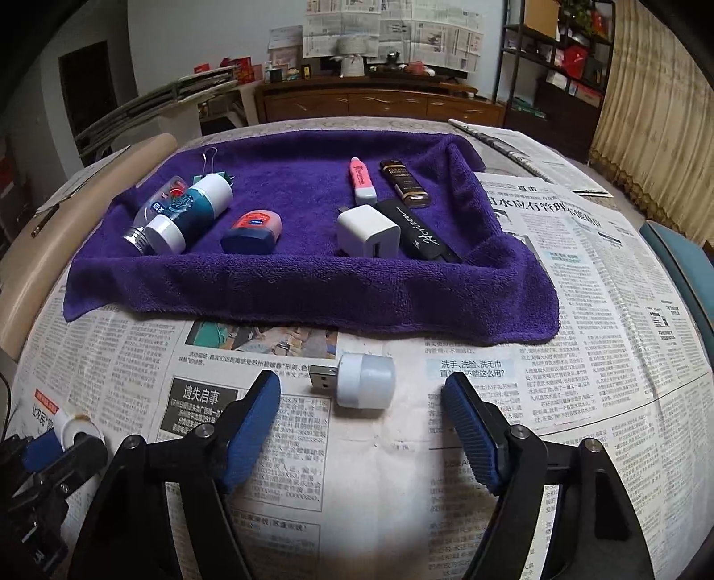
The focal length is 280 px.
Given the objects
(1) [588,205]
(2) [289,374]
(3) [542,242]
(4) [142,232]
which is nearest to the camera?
(2) [289,374]

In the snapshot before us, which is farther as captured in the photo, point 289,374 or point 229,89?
point 229,89

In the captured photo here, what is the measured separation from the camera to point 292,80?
138.4 centimetres

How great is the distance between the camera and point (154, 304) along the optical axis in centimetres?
13.3

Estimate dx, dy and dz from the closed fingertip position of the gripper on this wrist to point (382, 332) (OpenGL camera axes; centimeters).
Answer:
(0.8, 2.3, -0.1)

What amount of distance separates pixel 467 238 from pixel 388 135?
15.2cm

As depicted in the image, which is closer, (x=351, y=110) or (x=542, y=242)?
(x=542, y=242)

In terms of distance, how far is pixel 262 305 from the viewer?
0.128m

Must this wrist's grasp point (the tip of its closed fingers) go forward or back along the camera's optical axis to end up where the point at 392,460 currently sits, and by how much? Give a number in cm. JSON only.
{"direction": "back", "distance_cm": 3.0}

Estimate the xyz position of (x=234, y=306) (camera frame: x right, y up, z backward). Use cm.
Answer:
(-6.5, -0.1, -13.0)

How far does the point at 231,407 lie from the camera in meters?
0.080

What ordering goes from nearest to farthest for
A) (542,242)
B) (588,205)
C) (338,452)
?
1. (338,452)
2. (542,242)
3. (588,205)

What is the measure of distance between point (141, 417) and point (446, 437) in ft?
0.503

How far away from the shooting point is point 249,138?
24.9 cm

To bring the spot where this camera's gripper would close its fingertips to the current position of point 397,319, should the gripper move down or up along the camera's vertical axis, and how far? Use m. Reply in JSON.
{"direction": "up", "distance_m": 0.030}

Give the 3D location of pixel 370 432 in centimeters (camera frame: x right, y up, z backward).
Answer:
(0.3, -5.4, -10.7)

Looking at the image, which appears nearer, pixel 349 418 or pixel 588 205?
pixel 349 418

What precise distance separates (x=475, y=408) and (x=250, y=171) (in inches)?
11.62

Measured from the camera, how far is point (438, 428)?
0.352ft

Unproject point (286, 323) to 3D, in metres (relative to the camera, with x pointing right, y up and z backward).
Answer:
(-0.040, -0.010, -0.141)

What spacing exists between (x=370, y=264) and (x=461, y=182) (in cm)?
12.8

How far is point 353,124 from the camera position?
37.4 cm

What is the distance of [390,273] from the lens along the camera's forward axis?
0.376 ft

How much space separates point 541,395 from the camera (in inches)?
4.47

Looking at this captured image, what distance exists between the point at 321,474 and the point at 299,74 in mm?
2181

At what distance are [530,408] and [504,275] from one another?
67 mm

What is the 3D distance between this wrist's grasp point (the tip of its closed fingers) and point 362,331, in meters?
0.024
